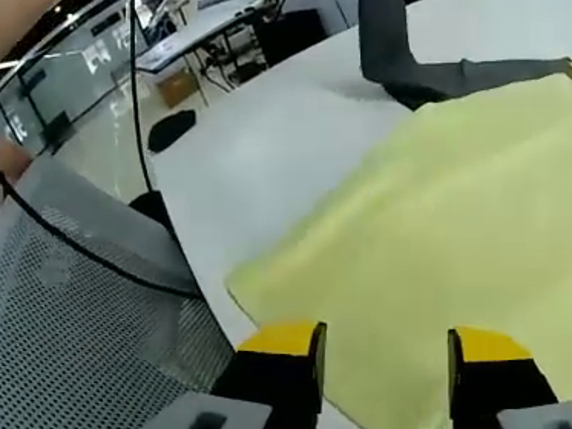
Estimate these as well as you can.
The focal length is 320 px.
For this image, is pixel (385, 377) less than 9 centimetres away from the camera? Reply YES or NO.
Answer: NO
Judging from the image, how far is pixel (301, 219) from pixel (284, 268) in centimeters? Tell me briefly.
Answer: Around 4.8 centimetres, point to point.
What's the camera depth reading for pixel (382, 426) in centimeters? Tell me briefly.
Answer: Somewhere near 13.5 centimetres.
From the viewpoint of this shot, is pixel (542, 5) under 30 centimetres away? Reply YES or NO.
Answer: NO
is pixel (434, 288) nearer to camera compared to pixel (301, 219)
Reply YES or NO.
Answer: YES
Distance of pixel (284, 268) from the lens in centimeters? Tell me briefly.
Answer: I'd estimate 23.4 centimetres.
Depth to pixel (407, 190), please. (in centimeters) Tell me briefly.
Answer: It's 23.0 centimetres away.
